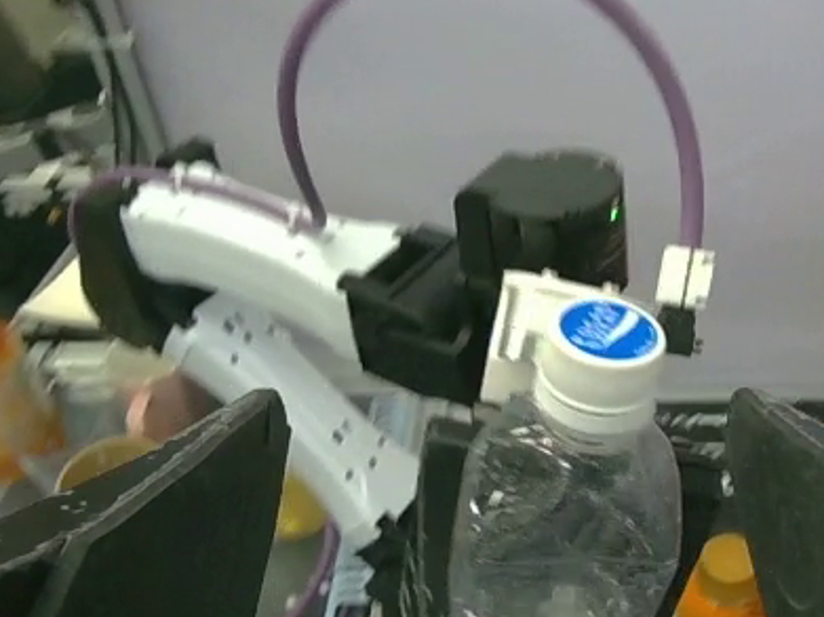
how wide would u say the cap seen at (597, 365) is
Roughly 2.9 cm.
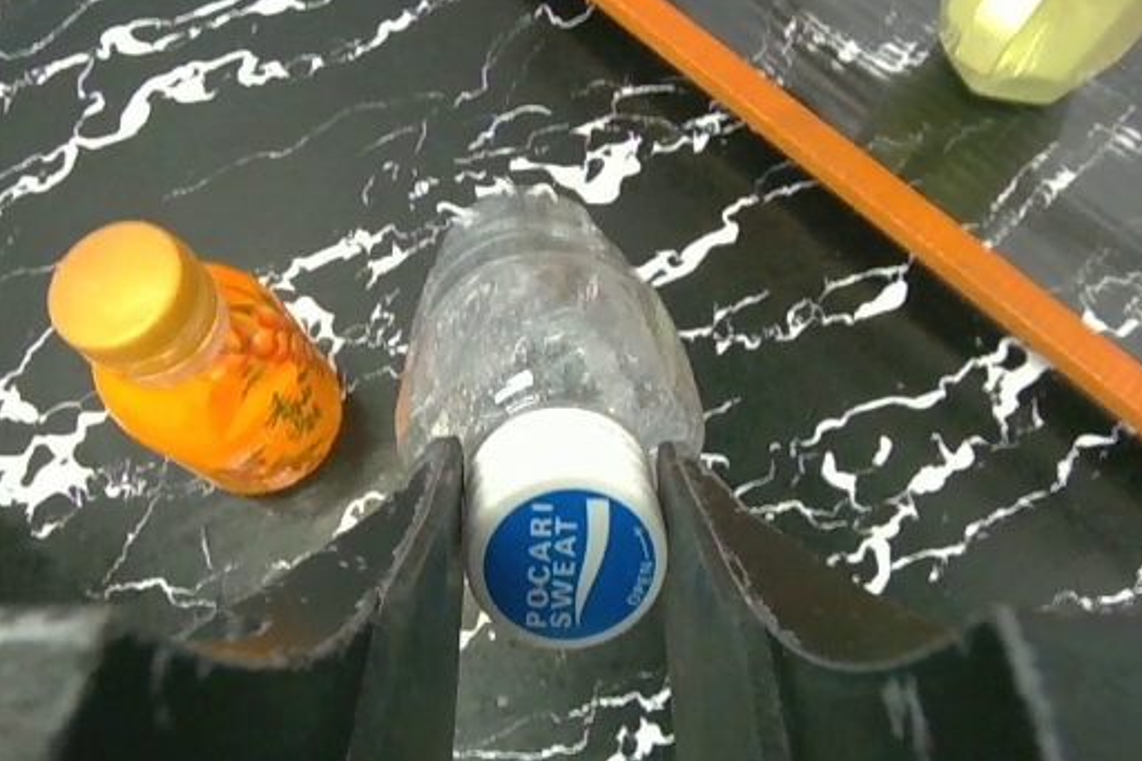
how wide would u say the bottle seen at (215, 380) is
Roughly 6.1 cm.
